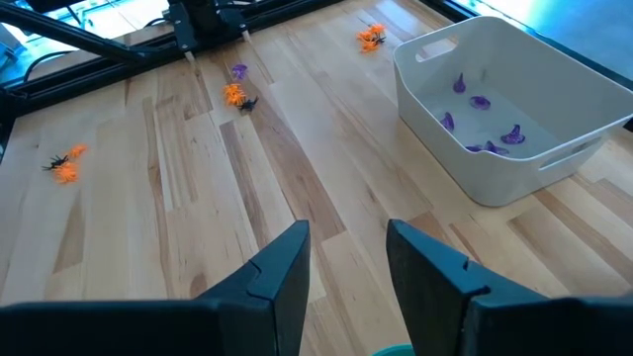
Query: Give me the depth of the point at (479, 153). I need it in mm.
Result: Approx. 266 millimetres
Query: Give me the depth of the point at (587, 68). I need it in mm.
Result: Approx. 291 millimetres
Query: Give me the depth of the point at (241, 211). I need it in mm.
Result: Approx. 353 millimetres
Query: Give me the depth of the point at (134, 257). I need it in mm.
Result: Approx. 337 millimetres
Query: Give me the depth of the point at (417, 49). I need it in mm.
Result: Approx. 368 millimetres
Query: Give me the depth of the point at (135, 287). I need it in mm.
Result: Approx. 316 millimetres
